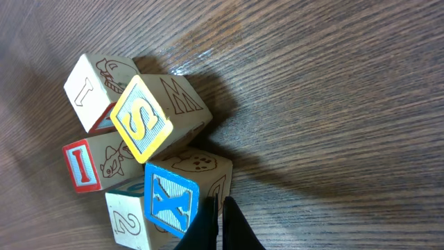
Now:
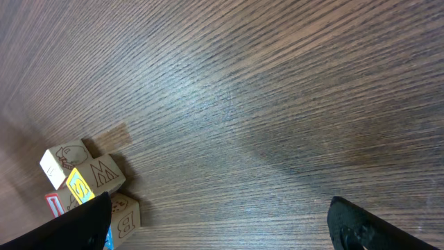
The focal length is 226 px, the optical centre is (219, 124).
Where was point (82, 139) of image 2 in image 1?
[135, 59]
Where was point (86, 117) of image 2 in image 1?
[149, 15]
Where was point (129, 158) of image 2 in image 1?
[228, 76]
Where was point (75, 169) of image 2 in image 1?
[135, 79]
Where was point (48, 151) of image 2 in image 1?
[83, 56]
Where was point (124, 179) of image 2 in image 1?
[210, 117]
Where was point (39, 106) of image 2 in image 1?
[68, 19]
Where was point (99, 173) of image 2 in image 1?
[175, 96]
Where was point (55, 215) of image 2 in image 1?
[77, 182]
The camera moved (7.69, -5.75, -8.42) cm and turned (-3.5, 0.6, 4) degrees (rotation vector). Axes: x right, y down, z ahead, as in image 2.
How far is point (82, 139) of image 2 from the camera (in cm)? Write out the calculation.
Match in image 1: (135, 59)
Lens distortion: small
Without the rotation = (135, 59) rotated by (3.5, -0.6, -4) degrees = (126, 50)
Shift in y = 50 - 139 = -89 px
Pixels from centre = 50 - 124 = -74 px
Depth = (focal length * move down - pixels from centre * move ahead) / shift = (226 * (-5.75) - (-74) * (-8.42)) / (-89) = (-1299.5 - 623.08) / (-89) = -1922.58 / (-89) = 21.6 cm
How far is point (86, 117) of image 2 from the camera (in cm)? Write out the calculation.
Match in image 1: (149, 15)
Lens distortion: small
Without the rotation = (149, 15) rotated by (3.5, -0.6, -4) degrees = (136, 3)
Shift in y = 3 - 117 = -114 px
Pixels from centre = 3 - 124 = -121 px
Depth = (focal length * move down - pixels from centre * move ahead) / shift = (226 * (-5.75) - (-121) * (-8.42)) / (-114) = (-1299.5 - 1018.82) / (-114) = -2318.32 / (-114) = 20.3 cm
